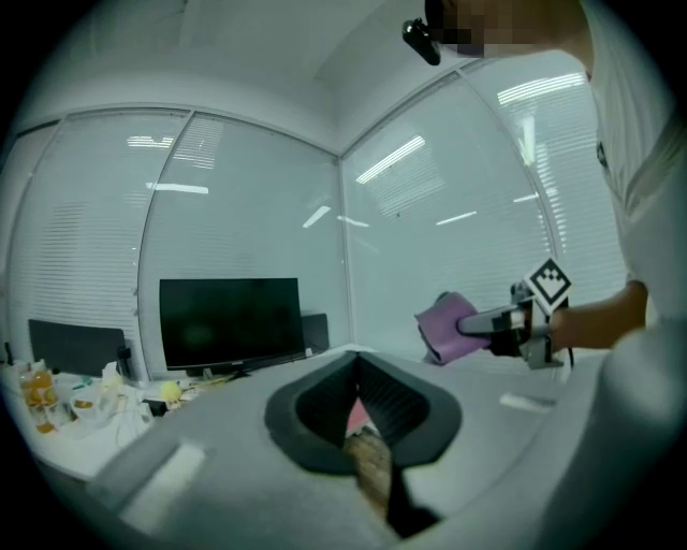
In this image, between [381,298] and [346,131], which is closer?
[381,298]

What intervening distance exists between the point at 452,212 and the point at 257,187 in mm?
1148

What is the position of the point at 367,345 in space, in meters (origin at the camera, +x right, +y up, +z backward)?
(0.130, -0.514, -1.104)

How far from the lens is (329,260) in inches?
46.57

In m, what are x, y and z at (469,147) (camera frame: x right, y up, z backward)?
(0.608, 0.641, -0.583)

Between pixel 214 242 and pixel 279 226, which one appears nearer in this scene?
pixel 214 242

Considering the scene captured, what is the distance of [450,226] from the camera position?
2.316ft

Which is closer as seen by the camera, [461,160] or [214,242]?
[461,160]

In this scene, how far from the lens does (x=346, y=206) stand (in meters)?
1.291

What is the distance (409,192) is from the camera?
867 millimetres

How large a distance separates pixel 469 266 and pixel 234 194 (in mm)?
1328

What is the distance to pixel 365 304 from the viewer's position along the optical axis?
1126mm

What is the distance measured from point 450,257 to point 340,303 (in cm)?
80.5

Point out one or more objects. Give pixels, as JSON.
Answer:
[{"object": "cloth", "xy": [444, 328]}]

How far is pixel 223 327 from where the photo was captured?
0.591 meters

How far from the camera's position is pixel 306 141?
3.721 feet

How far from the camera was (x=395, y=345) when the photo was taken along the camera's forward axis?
93.2 centimetres

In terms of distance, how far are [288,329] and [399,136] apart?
138.2cm
